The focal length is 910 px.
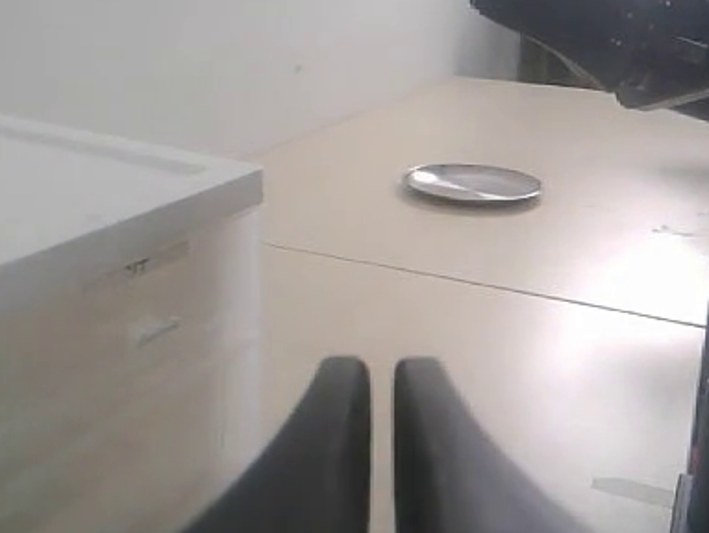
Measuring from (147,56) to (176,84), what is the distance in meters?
0.067

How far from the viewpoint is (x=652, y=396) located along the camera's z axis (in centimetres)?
71.0

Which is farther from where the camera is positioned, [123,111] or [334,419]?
[123,111]

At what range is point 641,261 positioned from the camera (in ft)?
3.200

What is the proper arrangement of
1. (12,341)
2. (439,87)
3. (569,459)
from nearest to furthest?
(12,341) → (569,459) → (439,87)

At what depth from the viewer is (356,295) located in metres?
0.885

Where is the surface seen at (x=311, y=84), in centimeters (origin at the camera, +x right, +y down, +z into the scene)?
(-6.5, -27.8, 137.8)

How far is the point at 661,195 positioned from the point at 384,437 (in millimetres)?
1180

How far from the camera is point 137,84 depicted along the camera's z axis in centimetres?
101.6

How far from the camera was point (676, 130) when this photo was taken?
153.5cm

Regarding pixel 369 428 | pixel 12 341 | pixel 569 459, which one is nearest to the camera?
pixel 369 428

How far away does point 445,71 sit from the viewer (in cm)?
183.8

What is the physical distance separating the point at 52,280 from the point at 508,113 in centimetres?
137.5

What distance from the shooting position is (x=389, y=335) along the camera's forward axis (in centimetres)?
80.5

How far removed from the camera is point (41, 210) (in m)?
0.425

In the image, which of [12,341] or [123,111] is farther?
[123,111]

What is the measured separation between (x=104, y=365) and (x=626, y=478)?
0.361 meters

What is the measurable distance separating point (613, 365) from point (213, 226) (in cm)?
41.9

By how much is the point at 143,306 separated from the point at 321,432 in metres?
0.361

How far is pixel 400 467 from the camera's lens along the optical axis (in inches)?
3.48

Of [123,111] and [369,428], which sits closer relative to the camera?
[369,428]

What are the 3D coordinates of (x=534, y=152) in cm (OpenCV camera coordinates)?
(27.9, -17.7, 139.7)

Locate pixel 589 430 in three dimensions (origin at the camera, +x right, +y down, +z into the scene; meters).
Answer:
(0.171, 0.118, 0.665)
